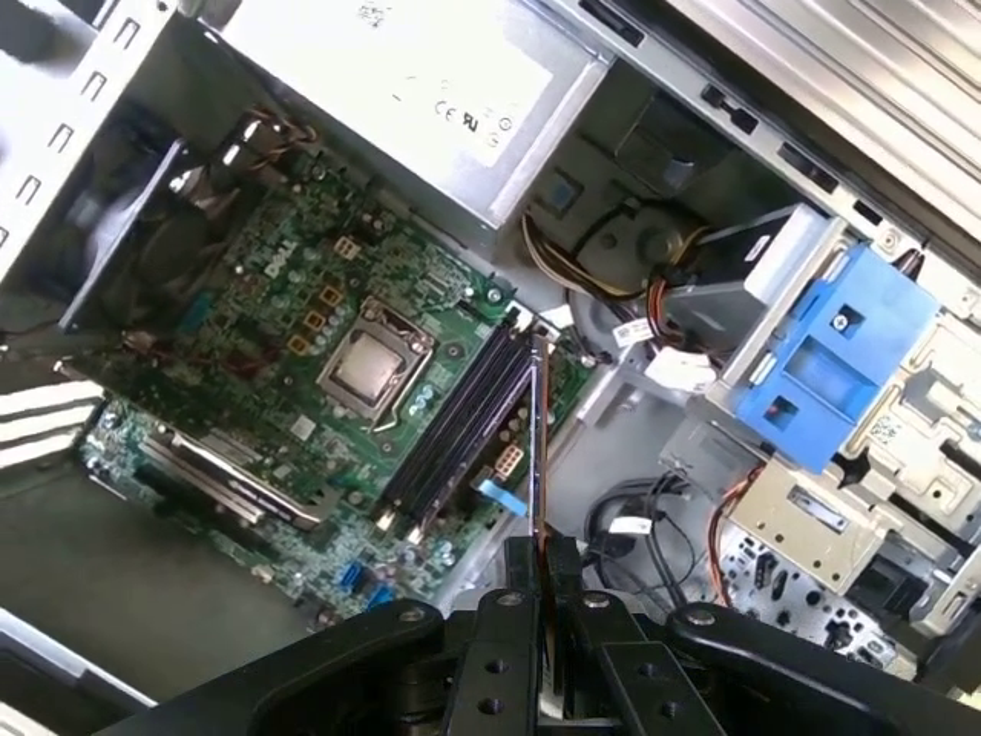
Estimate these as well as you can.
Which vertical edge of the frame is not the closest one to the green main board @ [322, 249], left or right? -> Right.
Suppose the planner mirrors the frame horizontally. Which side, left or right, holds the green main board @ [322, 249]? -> Right.
